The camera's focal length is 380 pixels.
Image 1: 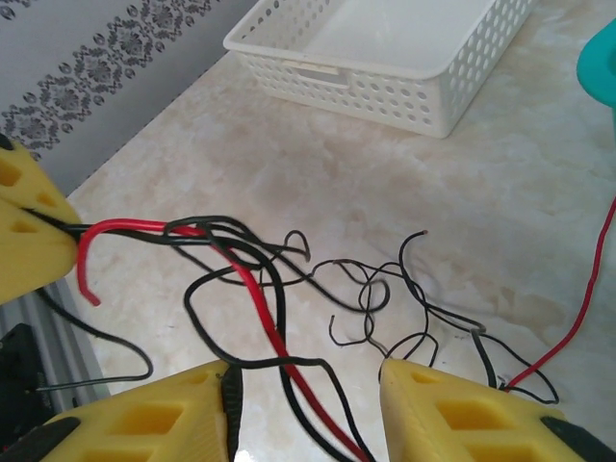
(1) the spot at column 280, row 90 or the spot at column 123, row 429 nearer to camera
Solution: It's the spot at column 123, row 429.
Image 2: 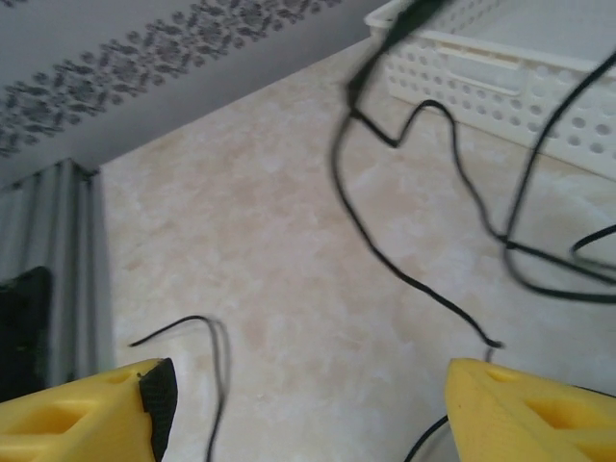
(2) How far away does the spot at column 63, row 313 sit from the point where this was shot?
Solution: Somewhere near 31.7 cm.
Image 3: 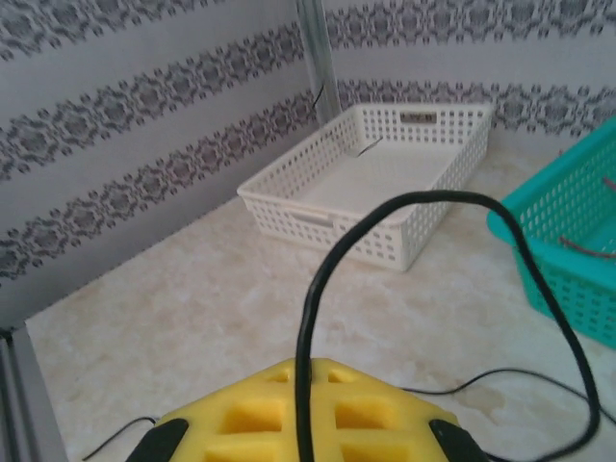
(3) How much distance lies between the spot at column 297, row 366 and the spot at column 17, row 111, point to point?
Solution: My estimate is 61.0 cm.
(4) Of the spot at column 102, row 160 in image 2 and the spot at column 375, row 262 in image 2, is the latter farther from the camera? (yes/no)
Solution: no
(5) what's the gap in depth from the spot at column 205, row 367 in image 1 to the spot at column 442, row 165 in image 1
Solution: I'd say 23.6 cm.
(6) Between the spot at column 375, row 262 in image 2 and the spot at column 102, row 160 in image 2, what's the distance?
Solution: roughly 44.3 cm
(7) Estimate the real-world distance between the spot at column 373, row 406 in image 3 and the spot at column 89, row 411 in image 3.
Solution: Roughly 41.1 cm.
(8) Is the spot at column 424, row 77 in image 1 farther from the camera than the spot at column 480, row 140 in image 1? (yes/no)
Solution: no
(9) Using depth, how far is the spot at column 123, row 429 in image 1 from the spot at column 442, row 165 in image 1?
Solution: About 30.9 cm.
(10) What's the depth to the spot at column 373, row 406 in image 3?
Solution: Estimated at 7.1 cm.
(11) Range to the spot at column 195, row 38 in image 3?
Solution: I'd estimate 63.2 cm.
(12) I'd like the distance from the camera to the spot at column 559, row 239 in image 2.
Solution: Around 23.9 cm.
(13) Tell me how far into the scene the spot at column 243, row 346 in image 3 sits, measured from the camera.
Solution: Estimated at 40.3 cm.
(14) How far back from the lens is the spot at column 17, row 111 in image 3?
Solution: Maybe 50.6 cm.
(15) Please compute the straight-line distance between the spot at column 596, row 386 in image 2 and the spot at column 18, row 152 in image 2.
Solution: Close to 61.7 cm.
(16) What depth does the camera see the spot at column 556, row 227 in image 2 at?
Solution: I'd say 24.5 cm.
